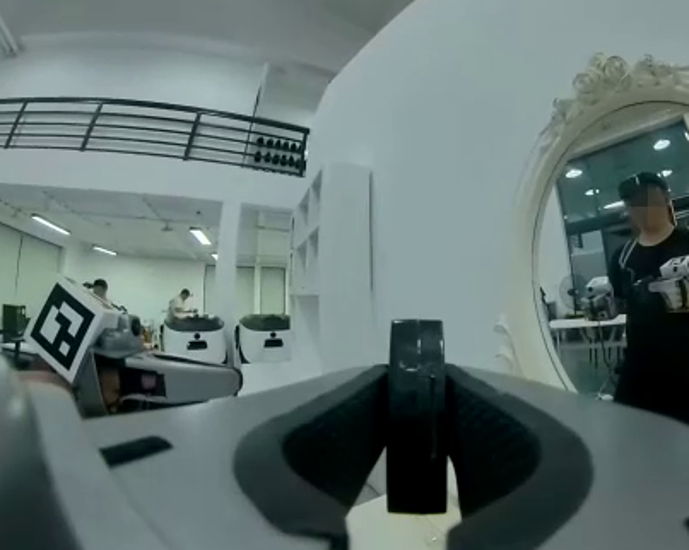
The depth of point 211,233 exceeds that of point 197,342 by 2.34 meters.
The depth of point 200,181 exceeds that of point 365,62 by 1.37 meters.
The depth of point 294,19 exceeds that of point 595,105 by 2.93 meters.
